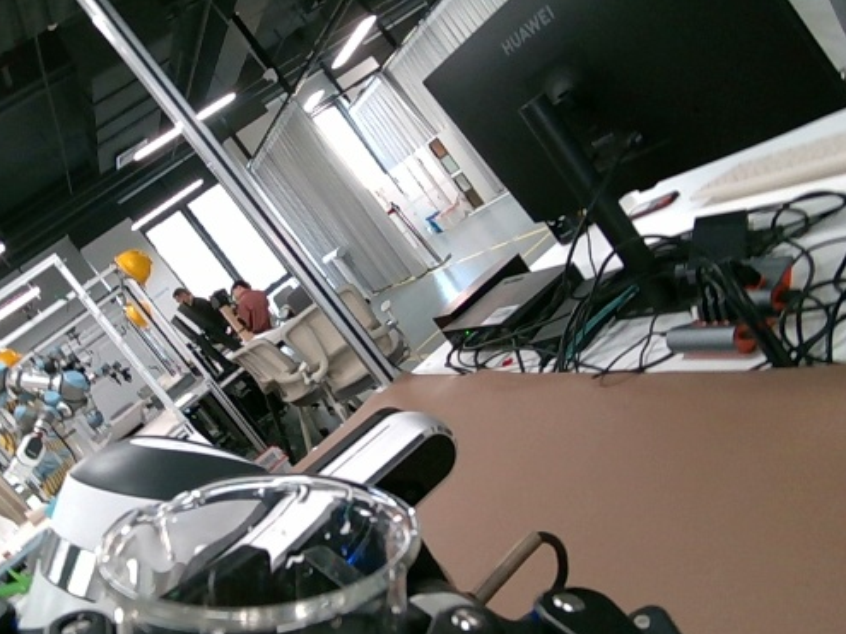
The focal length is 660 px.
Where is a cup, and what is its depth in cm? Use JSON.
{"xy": [257, 590], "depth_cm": 12.3}
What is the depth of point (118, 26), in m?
1.312
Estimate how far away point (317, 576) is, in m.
0.125
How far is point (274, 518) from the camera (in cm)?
13.5
